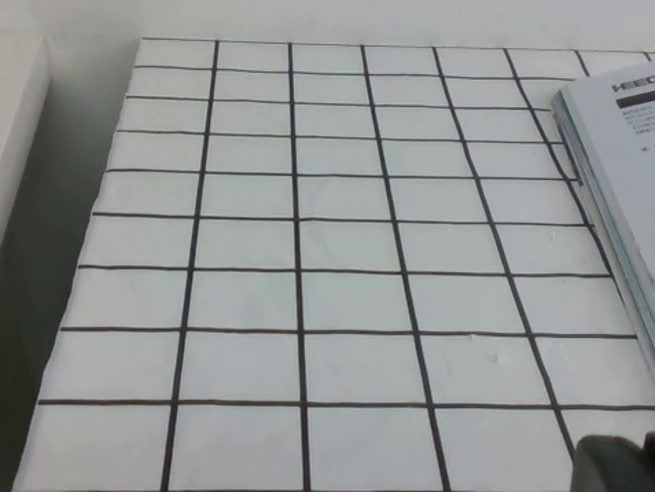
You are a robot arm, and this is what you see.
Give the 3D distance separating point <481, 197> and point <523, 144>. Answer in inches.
About 2.7 in apart.

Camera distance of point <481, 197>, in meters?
It's 0.463 m away.

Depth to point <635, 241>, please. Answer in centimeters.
I'd say 43.5 cm.

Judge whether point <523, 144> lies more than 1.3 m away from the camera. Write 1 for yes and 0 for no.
0

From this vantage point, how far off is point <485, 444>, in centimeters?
Approximately 32.0 cm.

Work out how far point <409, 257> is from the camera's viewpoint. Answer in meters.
0.414 m or so.

